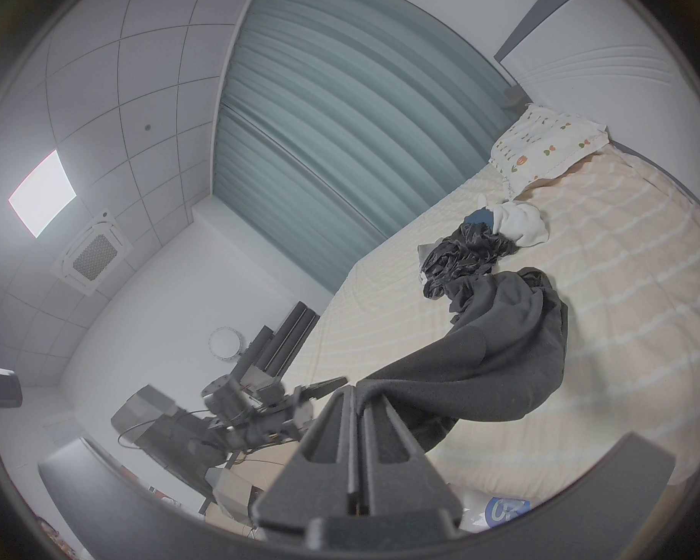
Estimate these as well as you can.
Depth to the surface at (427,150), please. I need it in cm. 133.2cm
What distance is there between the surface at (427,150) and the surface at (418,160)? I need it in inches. 4.4in
